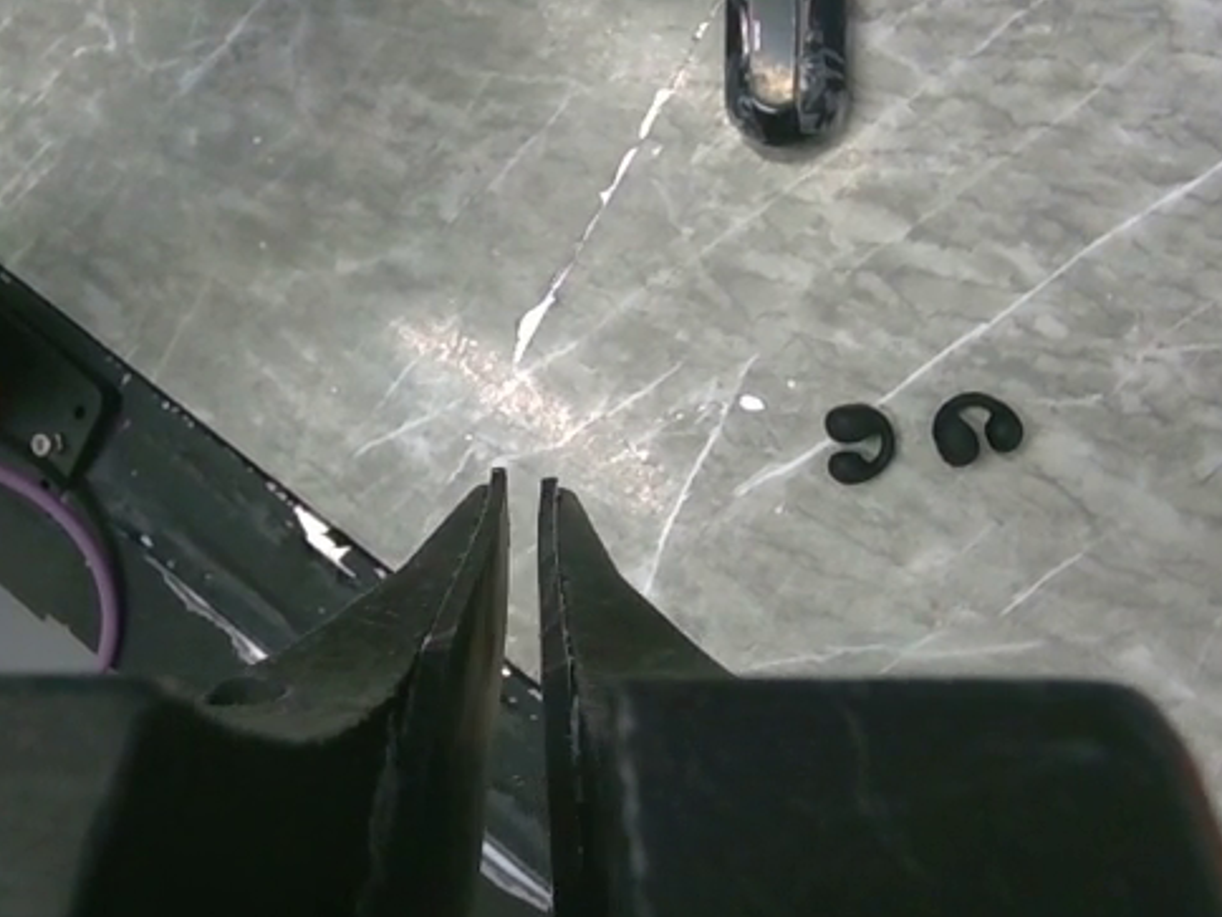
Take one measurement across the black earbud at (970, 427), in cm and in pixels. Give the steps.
Actual size ≈ 2.6 cm
Opposite edges: (933, 438), (1015, 414)
Size in pixels = √((1015 - 933)² + (438 - 414)²) = 85 px
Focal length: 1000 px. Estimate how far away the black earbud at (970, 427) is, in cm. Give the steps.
Distance = focal length × actual size / size in pixels = 1000 × 2.6 / 85 = 30.6 cm
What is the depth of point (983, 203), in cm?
32.2
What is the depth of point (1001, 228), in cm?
32.0
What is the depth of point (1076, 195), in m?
0.312
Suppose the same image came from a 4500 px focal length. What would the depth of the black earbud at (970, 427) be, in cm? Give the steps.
Distance = focal length × actual size / size in pixels = 4500 × 2.6 / 85 = 137.6 cm
